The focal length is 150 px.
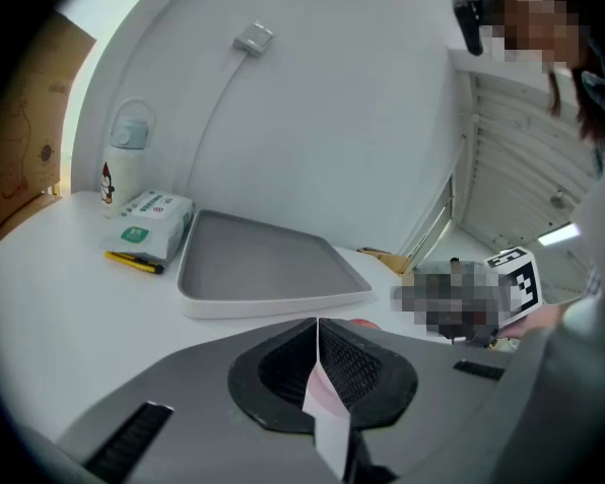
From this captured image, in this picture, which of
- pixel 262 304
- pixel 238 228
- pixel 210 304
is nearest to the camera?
pixel 210 304

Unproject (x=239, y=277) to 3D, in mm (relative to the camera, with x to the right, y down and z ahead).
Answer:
(-101, 56, 231)

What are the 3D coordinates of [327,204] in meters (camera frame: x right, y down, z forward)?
(0.114, -0.175, 0.691)

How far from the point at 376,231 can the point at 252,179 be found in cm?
92.9

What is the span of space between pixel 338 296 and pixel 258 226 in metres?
0.28

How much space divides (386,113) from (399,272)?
2113 millimetres

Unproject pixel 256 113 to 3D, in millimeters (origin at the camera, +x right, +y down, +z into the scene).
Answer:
(-141, -378, 368)

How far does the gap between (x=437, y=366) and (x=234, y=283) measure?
23.7 cm

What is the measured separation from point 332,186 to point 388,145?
1.325 ft

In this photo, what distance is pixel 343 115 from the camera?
1.555 ft

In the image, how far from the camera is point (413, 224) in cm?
142.5

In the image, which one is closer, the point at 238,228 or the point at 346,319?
the point at 346,319

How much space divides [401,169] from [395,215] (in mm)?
388

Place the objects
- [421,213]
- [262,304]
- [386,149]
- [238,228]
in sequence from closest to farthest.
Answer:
[262,304] → [238,228] → [386,149] → [421,213]

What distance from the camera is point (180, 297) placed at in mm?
137

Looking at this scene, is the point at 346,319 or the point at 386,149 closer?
the point at 346,319

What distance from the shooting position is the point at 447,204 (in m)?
2.48

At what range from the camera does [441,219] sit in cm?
281.9

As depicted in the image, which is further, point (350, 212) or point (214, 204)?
point (350, 212)

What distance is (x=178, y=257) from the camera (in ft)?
0.71

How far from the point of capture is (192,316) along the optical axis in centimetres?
14.7

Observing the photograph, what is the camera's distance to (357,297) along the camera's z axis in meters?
0.32

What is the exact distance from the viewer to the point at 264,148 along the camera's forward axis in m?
0.44
